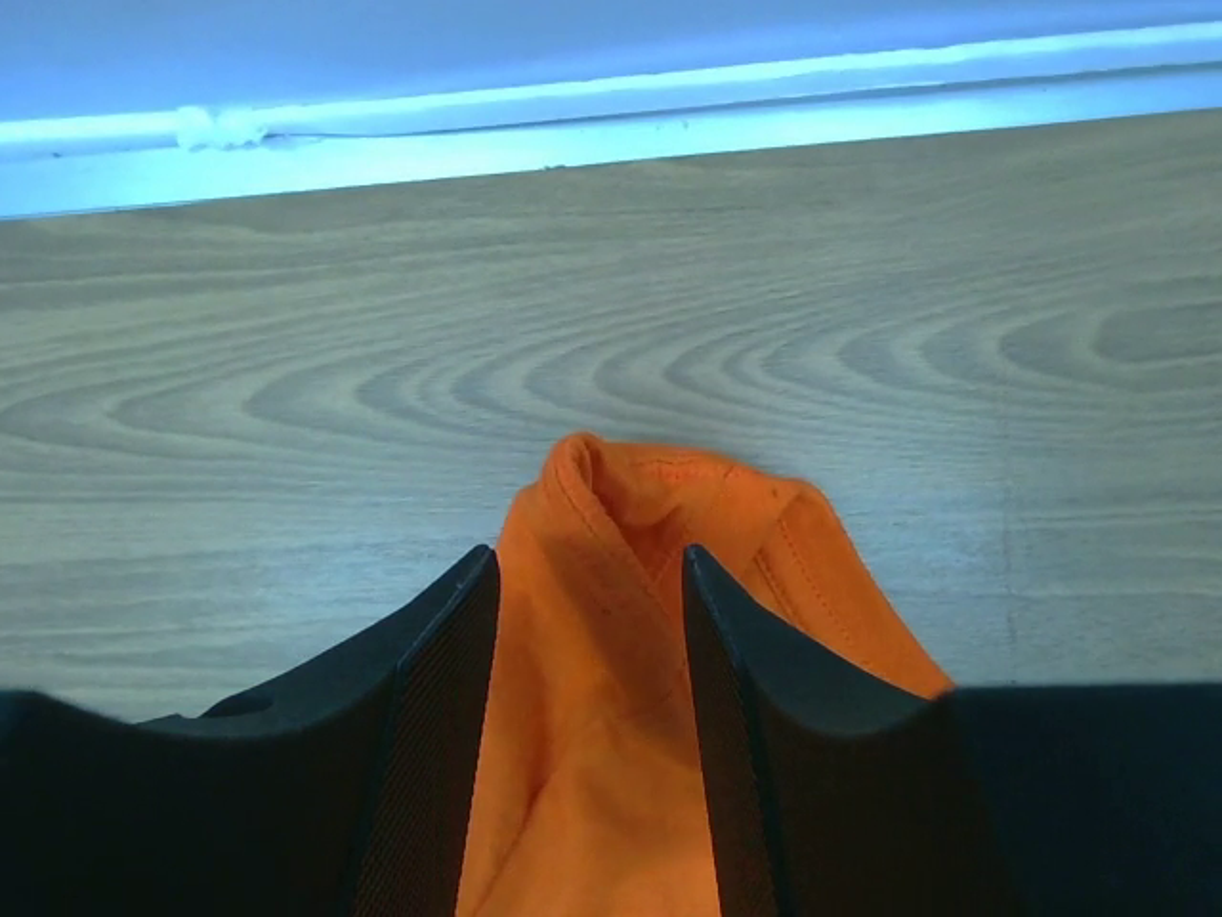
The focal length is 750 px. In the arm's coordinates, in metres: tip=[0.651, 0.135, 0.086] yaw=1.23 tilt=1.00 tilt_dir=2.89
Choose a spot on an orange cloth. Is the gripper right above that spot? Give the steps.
Orange cloth: pixel (587, 810)
Where the gripper would land: (609, 559)
Offset right in the picture ≈ -0.008 m
Offset up in the picture ≈ -0.061 m
Picture right, in the arm's axes = (cos(yaw), sin(yaw)) = (cos(1.23), sin(1.23)) = (0.334, 0.942)
Picture up, in the arm's axes = (-sin(yaw), cos(yaw)) = (-0.942, 0.334)
Move = offset right × picture right + offset up × picture up = -0.008 × (0.334, 0.942) + (-0.061) × (-0.942, 0.334) = (0.055, -0.028) m
Goal = tip + move = (0.651, 0.135) + (0.055, -0.028) = (0.706, 0.107) m
Distance to move = √(0.055² + (-0.028)²) = 0.062 m
Lined up (within 0.02 m)? 0.062 ≥ 0.02, so no
